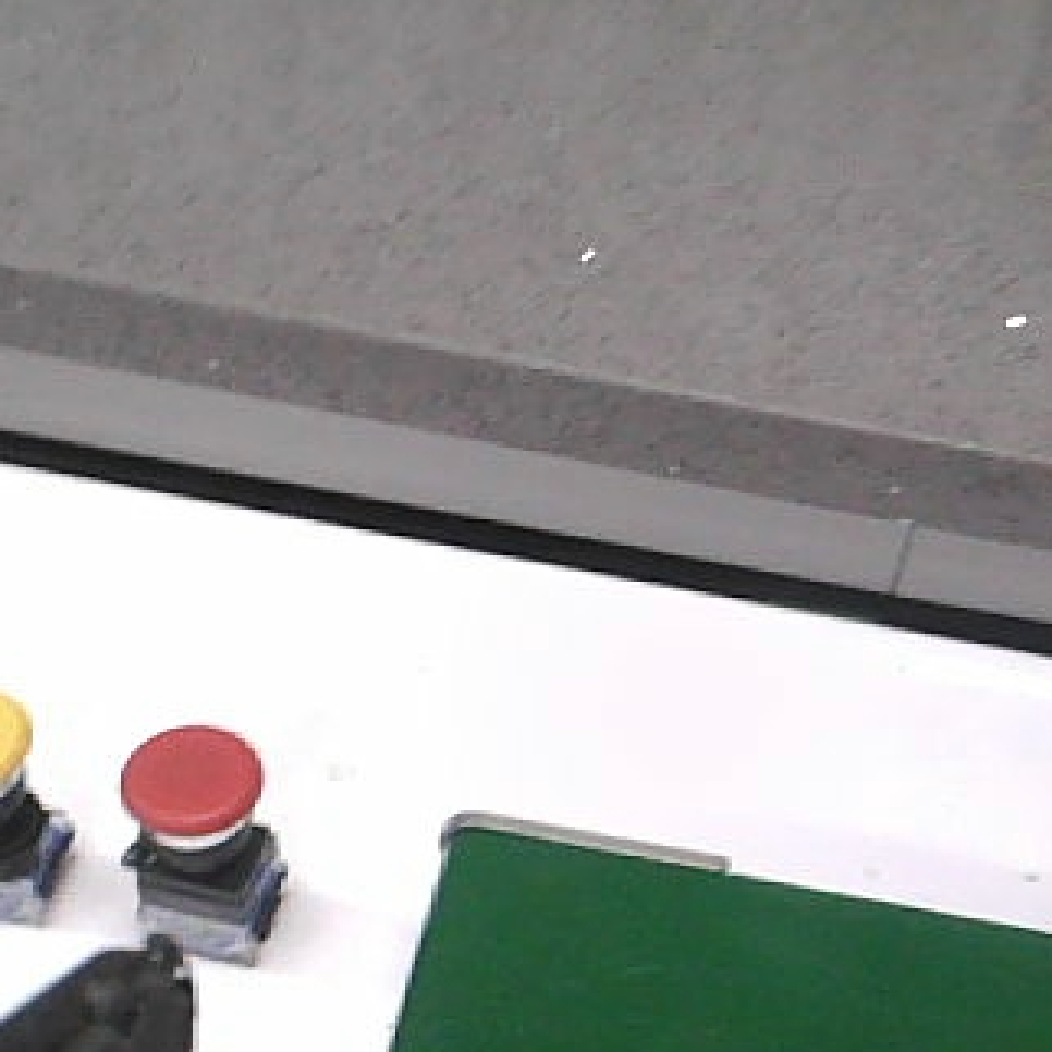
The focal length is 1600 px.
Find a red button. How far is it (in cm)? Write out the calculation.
Position in the image: (191, 779)
Endpoints: (122, 780), (263, 780)
Size in the image = 263 - 122 = 141 px
Actual size ~ 3.8 cm
Depth = focal length * actual size / size in the image = 1600 * 3.8 / 141 = 43.1 cm
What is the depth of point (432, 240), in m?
0.590
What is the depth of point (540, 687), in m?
0.574
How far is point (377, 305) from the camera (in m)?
0.558
